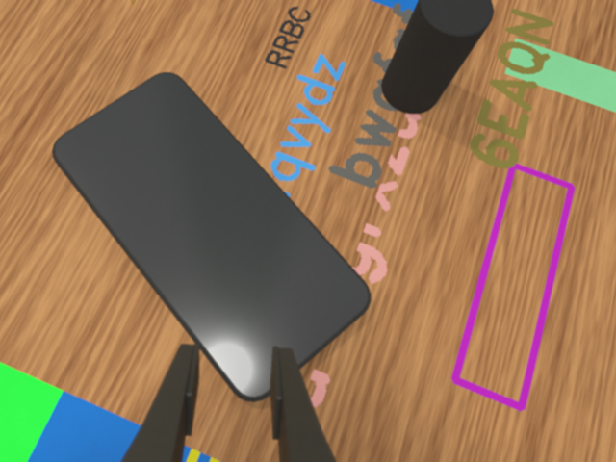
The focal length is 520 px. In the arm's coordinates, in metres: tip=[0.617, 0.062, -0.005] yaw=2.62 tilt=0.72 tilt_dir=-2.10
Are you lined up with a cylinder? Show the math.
Cylinder: pixel (433, 51)
Going straight down, the gripper lands at: (234, 380)
Error right in the picture ≈ 0.074 m
Error up in the picture ≈ 0.127 m
Picture right, in the arm's axes = (cos(yaw), sin(yaw)) = (cos(2.62), sin(2.62)) = (-0.867, 0.498)
Picture up, in the arm's axes = (-sin(yaw), cos(yaw)) = (-0.498, -0.867)
Move = error right × picture right + error up × picture up = 0.074 × (-0.867, 0.498) + 0.127 × (-0.498, -0.867) = (-0.127, -0.073) m
New position = tip + move = (0.617, 0.062) + (-0.127, -0.073) = (0.490, -0.011) m
Length of the move = √((-0.127)² + (-0.073)²) = 0.146 m
Lined up (within 0.02 m)? 0.146 ≥ 0.02, so no
